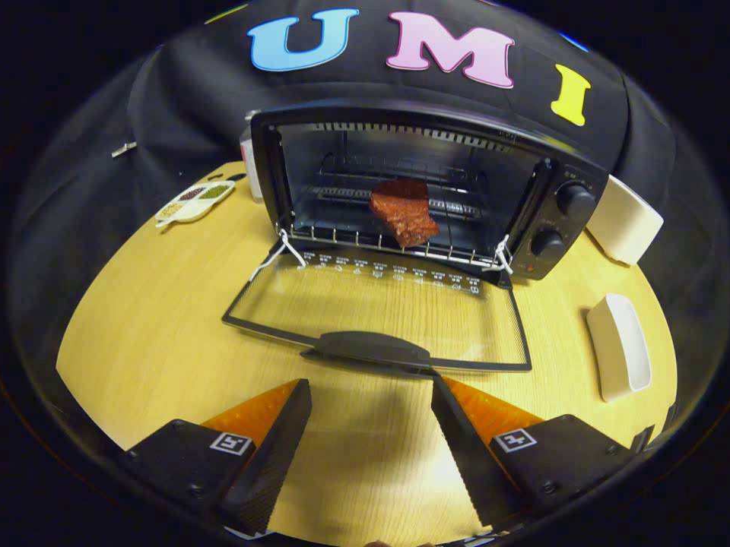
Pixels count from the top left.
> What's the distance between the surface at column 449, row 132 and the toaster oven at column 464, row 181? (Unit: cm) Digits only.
21.8
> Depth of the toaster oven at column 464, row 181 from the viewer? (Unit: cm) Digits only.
34.8
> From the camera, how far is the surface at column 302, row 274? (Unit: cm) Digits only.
28.1
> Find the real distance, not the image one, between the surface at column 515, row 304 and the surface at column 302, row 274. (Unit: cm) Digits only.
24.8
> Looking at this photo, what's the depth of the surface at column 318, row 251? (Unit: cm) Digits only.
28.7
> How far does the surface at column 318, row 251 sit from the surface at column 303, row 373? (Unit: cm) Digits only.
15.8
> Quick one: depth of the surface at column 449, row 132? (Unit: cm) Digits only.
15.5
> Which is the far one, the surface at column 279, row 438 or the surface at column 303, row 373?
surface at column 303, row 373
